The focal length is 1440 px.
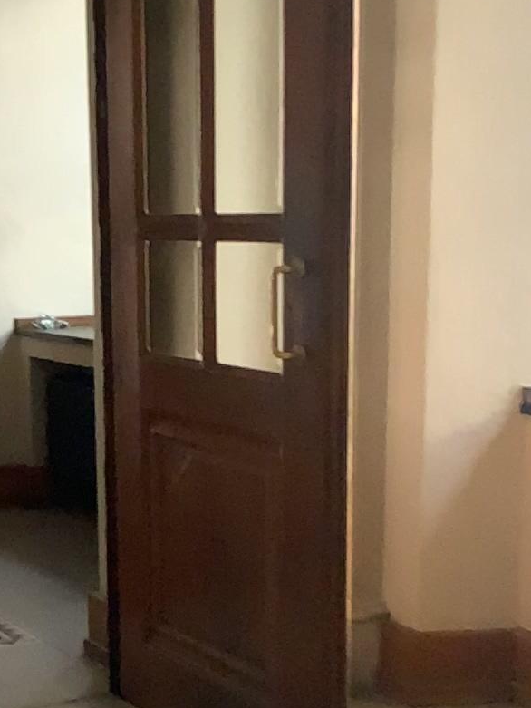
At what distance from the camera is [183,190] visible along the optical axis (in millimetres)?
4126

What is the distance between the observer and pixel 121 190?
13.9ft

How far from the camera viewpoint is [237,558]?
12.3 ft

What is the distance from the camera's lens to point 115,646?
13.9 feet

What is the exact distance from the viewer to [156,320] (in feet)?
13.8

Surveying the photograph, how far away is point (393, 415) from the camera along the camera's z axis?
4371 millimetres

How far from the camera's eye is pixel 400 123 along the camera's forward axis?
14.0ft

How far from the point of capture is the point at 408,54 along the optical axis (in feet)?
13.9

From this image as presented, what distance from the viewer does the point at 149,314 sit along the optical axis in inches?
166
